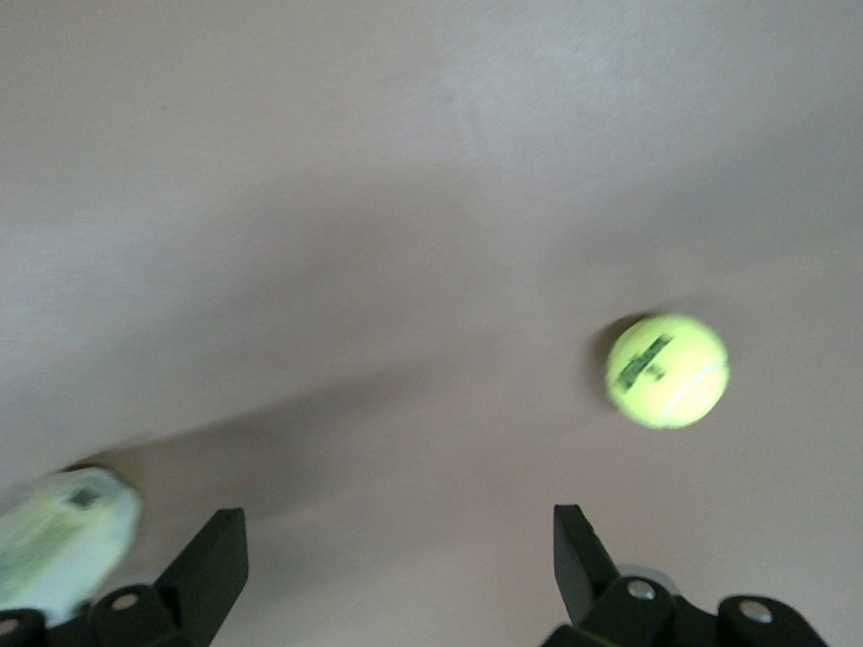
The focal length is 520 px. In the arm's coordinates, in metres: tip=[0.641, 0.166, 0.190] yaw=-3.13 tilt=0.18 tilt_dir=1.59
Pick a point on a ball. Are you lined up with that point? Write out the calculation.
Ball: at (666, 376)
Where the gripper would land: (414, 331)
Error right in the picture ≈ 0.150 m
Error up in the picture ≈ -0.016 m
Picture right, in the arm's axes = (cos(yaw), sin(yaw)) = (cos(-3.13), sin(-3.13)) = (-1.000, -0.012)
Picture up, in the arm's axes = (-sin(yaw), cos(yaw)) = (0.012, -1.000)
Move = error right × picture right + error up × picture up = 0.150 × (-1.000, -0.012) + (-0.016) × (0.012, -1.000) = (-0.150, 0.014) m
New position = tip + move = (0.641, 0.166) + (-0.150, 0.014) = (0.491, 0.180) m
Length of the move = √((-0.150)² + 0.014²) = 0.151 m
Lined up (within 0.02 m)? 0.151 ≥ 0.02, so no
